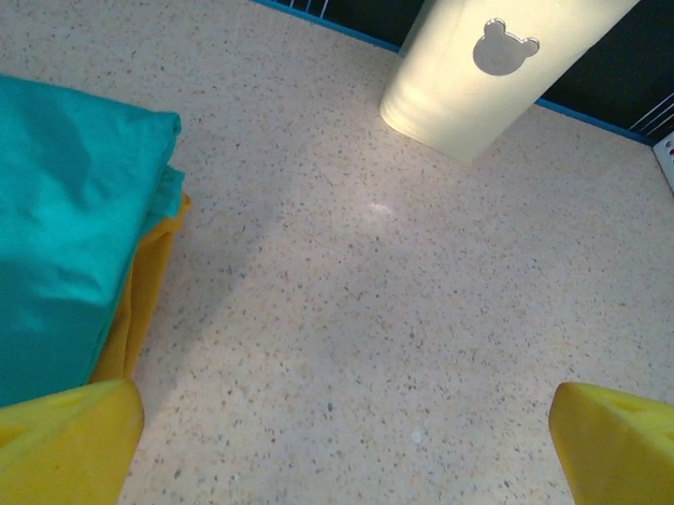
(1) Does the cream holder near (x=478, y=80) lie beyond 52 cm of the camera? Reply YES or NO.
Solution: NO.
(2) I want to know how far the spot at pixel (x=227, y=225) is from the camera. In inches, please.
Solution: Approx. 12.0 in.
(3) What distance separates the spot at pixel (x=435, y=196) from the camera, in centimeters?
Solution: Approx. 39.7 cm.
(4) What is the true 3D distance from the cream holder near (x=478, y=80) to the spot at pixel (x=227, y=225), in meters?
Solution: Approx. 0.243 m.
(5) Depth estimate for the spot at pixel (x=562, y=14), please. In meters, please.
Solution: Approx. 0.298 m.
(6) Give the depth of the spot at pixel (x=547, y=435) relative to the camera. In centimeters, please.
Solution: Approx. 31.4 cm.
